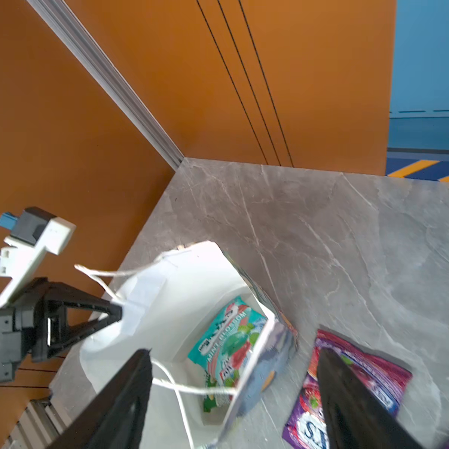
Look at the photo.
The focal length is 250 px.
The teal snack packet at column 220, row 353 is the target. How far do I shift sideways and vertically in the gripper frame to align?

The gripper should go 1.7 cm left and 28.3 cm down.

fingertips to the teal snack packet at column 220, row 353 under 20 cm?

No

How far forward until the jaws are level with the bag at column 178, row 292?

Estimated 23.0 cm.

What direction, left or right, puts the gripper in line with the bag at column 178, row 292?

Left, that's it.

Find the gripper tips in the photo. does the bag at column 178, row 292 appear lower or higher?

In the photo, the bag at column 178, row 292 appears higher than the gripper tips.

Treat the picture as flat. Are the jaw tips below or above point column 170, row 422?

In the picture, the jaw tips are above point column 170, row 422.

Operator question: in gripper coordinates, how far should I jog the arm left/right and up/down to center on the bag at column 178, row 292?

The alignment correction needed for the bag at column 178, row 292 in the gripper's own frame is 7.9 cm left and 17.7 cm down.

